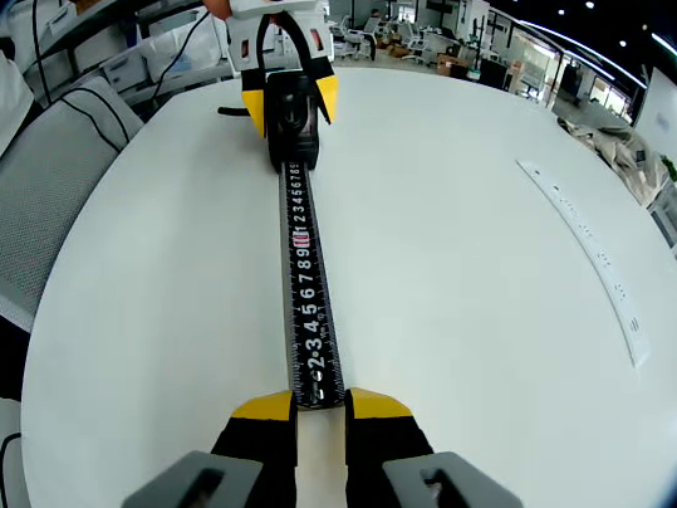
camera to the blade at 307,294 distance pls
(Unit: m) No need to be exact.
0.14 meters.
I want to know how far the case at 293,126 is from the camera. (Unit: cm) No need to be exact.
20 centimeters.
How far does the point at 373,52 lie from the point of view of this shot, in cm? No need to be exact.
357 centimeters.
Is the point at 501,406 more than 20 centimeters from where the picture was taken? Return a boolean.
False
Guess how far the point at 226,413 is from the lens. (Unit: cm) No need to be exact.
11 centimeters.
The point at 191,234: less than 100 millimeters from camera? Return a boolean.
False
